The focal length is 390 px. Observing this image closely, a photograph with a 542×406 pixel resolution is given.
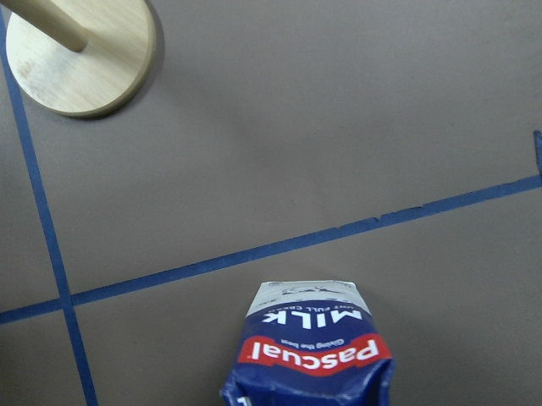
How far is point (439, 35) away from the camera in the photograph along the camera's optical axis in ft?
1.03

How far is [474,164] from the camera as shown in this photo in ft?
1.02

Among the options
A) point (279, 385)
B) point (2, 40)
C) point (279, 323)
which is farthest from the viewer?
point (2, 40)

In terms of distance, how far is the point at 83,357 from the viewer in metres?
0.33

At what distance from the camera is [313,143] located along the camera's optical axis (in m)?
0.32

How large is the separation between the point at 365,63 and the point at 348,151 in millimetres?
72

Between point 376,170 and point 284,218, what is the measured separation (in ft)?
0.27

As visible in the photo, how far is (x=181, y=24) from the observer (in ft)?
1.07

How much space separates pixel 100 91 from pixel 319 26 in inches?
7.34

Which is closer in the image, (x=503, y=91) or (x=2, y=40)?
(x=503, y=91)

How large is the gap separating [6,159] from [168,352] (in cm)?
21.5

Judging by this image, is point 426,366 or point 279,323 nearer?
point 279,323

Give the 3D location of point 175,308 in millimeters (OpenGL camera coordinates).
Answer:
(-79, -85, -326)

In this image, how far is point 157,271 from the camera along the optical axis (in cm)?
32.7

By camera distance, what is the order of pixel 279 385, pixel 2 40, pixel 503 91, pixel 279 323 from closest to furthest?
pixel 279 385 → pixel 279 323 → pixel 503 91 → pixel 2 40

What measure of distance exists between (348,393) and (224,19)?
29.5 centimetres

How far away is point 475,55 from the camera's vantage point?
311 mm

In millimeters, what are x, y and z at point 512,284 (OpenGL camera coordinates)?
(189, -62, -308)

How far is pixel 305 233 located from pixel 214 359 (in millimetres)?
128

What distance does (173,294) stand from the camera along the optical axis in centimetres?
32.6

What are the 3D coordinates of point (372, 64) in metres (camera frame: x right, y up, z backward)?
(0.081, 0.113, -0.317)

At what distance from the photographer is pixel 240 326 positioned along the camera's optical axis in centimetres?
32.2
